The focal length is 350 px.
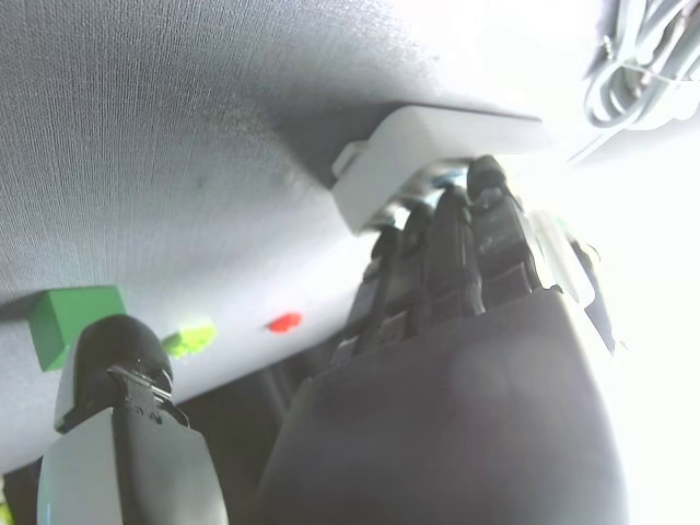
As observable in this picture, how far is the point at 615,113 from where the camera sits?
11.44 inches

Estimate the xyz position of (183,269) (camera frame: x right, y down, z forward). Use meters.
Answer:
(-0.107, -0.002, 0.203)

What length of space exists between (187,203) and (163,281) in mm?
75

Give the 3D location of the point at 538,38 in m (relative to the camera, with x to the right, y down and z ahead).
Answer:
(0.084, -0.117, 0.176)

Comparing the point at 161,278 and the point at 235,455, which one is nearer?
the point at 161,278

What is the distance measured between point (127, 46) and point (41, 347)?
0.142m

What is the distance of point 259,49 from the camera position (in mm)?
104

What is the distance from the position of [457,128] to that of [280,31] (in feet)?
0.342

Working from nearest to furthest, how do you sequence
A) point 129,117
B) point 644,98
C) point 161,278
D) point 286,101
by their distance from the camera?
point 129,117 < point 286,101 < point 161,278 < point 644,98

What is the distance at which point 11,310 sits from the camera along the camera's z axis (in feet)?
0.500

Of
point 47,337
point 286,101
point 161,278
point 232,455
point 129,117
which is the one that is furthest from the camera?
point 232,455

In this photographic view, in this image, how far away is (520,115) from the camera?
25.3 centimetres

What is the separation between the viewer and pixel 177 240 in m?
0.174

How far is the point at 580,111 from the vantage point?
0.306 meters

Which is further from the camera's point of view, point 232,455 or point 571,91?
point 232,455

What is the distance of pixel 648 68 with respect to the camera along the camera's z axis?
23.4cm

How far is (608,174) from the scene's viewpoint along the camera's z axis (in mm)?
507

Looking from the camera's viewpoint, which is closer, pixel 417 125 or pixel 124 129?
pixel 124 129

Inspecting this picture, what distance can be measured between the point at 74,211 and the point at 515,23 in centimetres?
19.3

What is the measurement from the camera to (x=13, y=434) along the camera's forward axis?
32.2 centimetres

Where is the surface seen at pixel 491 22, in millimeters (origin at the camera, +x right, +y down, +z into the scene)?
(51, -105, 148)

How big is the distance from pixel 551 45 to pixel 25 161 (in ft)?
0.762

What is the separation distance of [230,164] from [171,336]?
8.51 inches
